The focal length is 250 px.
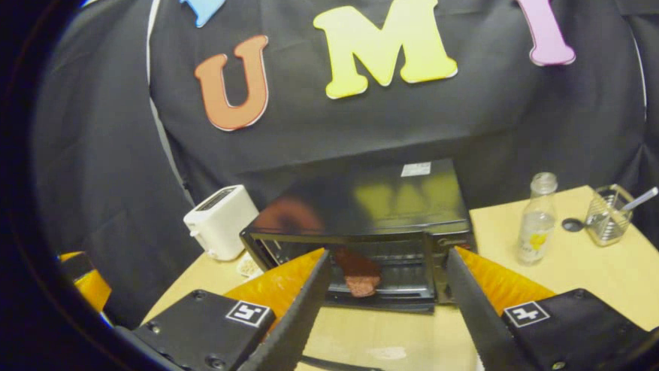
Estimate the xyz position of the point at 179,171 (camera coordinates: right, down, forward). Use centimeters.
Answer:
(-72.0, -5.0, 98.1)

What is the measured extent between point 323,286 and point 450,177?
31.6cm

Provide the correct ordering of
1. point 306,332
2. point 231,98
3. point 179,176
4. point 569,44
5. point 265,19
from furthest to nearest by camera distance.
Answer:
1. point 179,176
2. point 231,98
3. point 265,19
4. point 569,44
5. point 306,332

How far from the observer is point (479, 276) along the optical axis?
0.318 ft

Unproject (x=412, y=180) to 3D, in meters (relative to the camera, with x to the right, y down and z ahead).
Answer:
(0.140, -0.007, 0.390)

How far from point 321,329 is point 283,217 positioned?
22.8 centimetres

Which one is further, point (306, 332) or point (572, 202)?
point (572, 202)

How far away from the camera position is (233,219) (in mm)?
627

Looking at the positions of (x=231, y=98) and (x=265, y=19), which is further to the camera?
(x=231, y=98)

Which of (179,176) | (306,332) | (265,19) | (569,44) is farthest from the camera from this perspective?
(179,176)

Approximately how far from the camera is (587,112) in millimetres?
357

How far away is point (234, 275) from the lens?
0.54 metres

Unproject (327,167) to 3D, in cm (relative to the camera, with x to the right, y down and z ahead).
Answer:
(-0.5, -5.9, 70.2)

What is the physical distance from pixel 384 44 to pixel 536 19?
45.8 cm

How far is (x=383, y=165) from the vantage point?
646 mm

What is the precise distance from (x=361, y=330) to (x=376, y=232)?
8.26 inches

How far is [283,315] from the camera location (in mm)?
85

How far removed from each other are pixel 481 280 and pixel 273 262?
13.15 inches

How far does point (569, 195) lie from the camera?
364mm

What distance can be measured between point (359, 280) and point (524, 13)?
83.5 centimetres

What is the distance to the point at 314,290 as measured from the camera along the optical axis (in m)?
0.12

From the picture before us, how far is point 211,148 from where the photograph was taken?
85.3 centimetres

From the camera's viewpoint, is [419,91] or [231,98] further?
[231,98]
